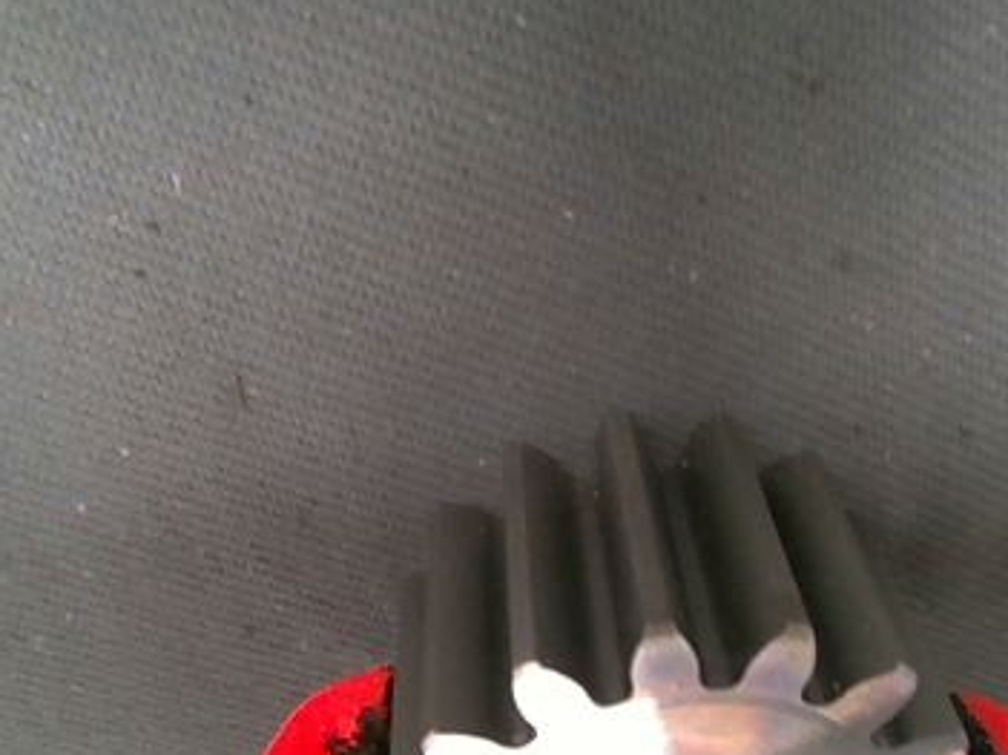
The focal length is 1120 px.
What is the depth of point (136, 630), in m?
0.096
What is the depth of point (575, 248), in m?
0.079
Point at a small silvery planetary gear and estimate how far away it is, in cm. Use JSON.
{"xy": [673, 747], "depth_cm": 7.4}
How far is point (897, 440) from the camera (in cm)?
9.1
